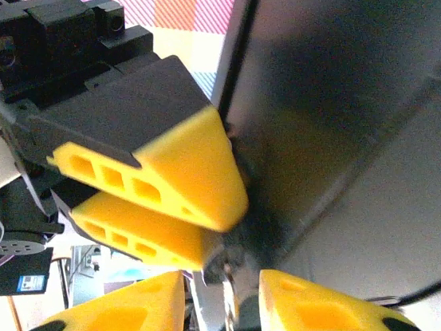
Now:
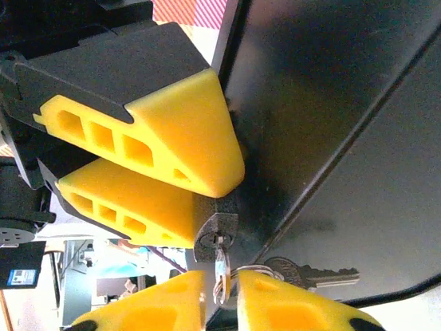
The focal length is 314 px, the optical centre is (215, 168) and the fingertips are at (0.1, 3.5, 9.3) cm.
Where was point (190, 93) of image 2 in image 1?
[192, 135]
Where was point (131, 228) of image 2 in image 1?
[142, 251]
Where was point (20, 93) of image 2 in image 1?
[34, 140]
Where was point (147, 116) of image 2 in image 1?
[154, 162]
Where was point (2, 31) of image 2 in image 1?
[14, 78]
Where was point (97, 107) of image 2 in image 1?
[106, 154]
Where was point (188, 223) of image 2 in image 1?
[196, 249]
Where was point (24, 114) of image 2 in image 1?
[38, 156]
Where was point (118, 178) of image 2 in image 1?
[128, 208]
